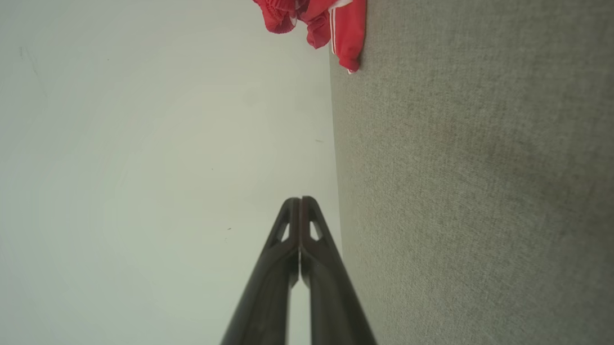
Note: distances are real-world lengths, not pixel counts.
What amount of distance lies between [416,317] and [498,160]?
125 mm

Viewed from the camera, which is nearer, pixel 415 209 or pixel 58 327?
pixel 415 209

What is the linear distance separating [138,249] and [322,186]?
0.45 metres

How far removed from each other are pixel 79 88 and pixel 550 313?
0.63 meters

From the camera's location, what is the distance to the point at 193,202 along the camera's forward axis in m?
0.60

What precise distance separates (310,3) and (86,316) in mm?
913

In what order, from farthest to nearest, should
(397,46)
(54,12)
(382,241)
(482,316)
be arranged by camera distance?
(54,12) → (382,241) → (397,46) → (482,316)

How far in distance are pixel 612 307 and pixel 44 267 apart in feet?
2.91

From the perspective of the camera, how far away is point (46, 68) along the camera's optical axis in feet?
1.44

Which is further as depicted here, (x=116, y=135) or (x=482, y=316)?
(x=116, y=135)

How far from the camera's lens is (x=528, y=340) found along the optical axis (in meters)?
0.09

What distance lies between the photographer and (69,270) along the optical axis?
628 millimetres

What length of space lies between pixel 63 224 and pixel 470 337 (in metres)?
0.74

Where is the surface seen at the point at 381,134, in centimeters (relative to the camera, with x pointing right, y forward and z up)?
(5.1, 19.1, 2.6)

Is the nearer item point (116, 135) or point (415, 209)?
point (415, 209)

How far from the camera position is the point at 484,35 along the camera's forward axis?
9.3 cm

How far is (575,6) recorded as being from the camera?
0.06 metres

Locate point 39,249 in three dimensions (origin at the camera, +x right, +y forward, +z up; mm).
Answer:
(-588, 584, -168)

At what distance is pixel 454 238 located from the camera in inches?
4.92

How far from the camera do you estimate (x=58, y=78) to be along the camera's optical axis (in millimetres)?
448

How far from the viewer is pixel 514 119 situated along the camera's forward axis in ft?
0.28

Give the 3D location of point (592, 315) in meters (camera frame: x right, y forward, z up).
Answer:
(0.079, 0.071, -0.039)

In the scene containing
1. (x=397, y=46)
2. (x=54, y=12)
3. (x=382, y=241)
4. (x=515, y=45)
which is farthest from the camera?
(x=54, y=12)
